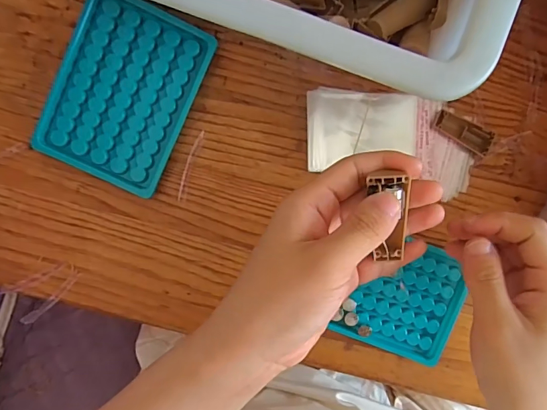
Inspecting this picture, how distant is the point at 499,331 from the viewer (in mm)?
195

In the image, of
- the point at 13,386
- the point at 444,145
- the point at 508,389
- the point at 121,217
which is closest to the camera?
the point at 508,389

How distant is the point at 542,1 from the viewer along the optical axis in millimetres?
312

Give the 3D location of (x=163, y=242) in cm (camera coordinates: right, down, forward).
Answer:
(-8.5, 3.2, 36.0)

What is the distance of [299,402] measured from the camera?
13.20 inches

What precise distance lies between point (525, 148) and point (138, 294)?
337 millimetres

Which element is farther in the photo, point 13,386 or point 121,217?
point 13,386

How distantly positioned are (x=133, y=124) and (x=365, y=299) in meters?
0.225

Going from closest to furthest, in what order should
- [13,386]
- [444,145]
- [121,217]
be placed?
[444,145] < [121,217] < [13,386]

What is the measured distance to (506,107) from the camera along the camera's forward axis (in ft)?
1.052

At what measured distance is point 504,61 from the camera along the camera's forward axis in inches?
12.53

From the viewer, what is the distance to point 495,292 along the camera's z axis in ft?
0.660

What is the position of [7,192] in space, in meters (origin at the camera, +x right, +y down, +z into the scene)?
(-0.201, -0.008, 0.368)

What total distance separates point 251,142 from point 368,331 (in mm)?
180

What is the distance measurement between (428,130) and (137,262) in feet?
0.838

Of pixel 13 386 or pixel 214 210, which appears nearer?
pixel 214 210

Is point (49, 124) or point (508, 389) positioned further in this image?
point (49, 124)

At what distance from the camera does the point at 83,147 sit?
0.352m

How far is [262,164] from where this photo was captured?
0.347 metres

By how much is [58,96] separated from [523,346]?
0.354 meters

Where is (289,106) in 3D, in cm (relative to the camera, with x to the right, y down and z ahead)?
(1.6, -7.6, 34.1)

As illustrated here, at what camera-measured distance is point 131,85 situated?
345 millimetres

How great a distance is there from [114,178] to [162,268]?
3.11 inches
